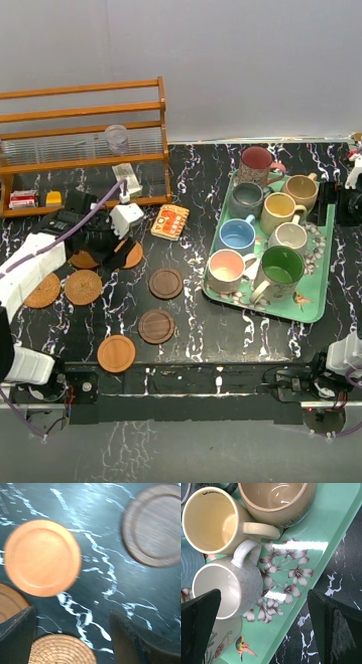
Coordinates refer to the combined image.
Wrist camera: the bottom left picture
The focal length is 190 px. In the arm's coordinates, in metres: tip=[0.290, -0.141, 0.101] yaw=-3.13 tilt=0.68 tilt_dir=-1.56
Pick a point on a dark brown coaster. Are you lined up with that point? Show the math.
Dark brown coaster: at (163, 524)
Going straight down, the gripper lands at: (72, 591)
Gap right in the image ≈ 0.102 m
Gap up in the image ≈ 0.078 m
Image right, in the arm's axes = (cos(yaw), sin(yaw)) = (cos(-3.13), sin(-3.13)) = (-1.000, -0.012)
Image up, in the arm's axes = (-sin(yaw), cos(yaw)) = (0.012, -1.000)
Move = gap right × image right + gap up × image up = 0.102 × (-1.000, -0.012) + 0.078 × (0.012, -1.000) = (-0.101, -0.079) m
Goal = tip + move = (0.290, -0.141) + (-0.101, -0.079) = (0.189, -0.220) m
Distance to move = √((-0.101)² + (-0.079)²) = 0.128 m
Lined up (within 0.02 m)? 0.128 ≥ 0.02, so no
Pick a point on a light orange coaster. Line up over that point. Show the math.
Light orange coaster: at (42, 558)
Going straight down, the gripper lands at: (72, 591)
Gap right in the image ≈ -0.035 m
Gap up in the image ≈ 0.040 m
Image right, in the arm's axes = (cos(yaw), sin(yaw)) = (cos(-3.13), sin(-3.13)) = (-1.000, -0.012)
Image up, in the arm's axes = (-sin(yaw), cos(yaw)) = (0.012, -1.000)
Move = gap right × image right + gap up × image up = -0.035 × (-1.000, -0.012) + 0.040 × (0.012, -1.000) = (0.035, -0.040) m
Goal = tip + move = (0.290, -0.141) + (0.035, -0.040) = (0.325, -0.181) m
Distance to move = √(0.035² + (-0.040)²) = 0.053 m
Lined up before the move (within 0.02 m)? 0.053 ≥ 0.02, so no
